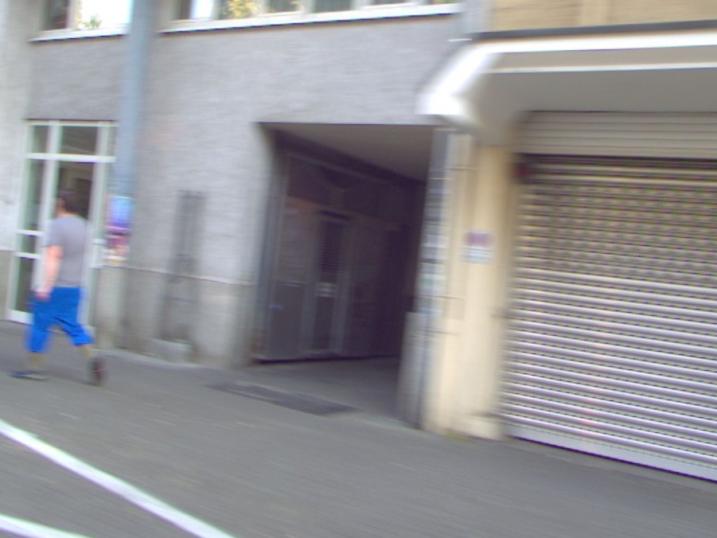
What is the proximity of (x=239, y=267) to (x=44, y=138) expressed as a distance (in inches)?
187

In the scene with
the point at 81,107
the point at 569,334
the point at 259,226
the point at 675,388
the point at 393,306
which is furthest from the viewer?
the point at 393,306

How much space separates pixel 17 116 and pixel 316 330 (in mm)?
5400

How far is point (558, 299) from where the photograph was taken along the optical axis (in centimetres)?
733

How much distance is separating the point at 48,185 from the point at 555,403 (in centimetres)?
794

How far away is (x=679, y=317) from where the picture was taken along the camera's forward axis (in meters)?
6.79

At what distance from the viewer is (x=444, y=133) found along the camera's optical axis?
24.9 ft

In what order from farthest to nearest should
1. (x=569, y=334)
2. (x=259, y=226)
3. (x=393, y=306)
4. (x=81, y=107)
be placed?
1. (x=393, y=306)
2. (x=81, y=107)
3. (x=259, y=226)
4. (x=569, y=334)

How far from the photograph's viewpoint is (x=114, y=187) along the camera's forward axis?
10068 mm

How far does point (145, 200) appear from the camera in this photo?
10.4 metres

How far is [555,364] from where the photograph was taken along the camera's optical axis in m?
7.31

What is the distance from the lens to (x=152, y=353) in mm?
10122

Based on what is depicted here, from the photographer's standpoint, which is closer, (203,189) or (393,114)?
(393,114)

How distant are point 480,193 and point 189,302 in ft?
13.5

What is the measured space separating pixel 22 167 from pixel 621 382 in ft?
30.0

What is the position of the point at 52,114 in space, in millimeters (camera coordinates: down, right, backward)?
(-2140, -4402, -11453)

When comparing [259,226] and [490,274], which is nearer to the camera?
[490,274]

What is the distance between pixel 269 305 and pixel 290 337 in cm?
61

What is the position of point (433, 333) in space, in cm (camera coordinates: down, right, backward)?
(58, 71, -740)

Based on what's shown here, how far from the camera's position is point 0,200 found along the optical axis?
38.1 ft

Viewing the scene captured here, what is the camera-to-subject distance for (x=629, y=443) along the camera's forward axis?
6936mm

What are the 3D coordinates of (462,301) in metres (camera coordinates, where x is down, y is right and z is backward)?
(0.30, 0.99, -7.41)

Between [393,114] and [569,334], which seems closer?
[569,334]
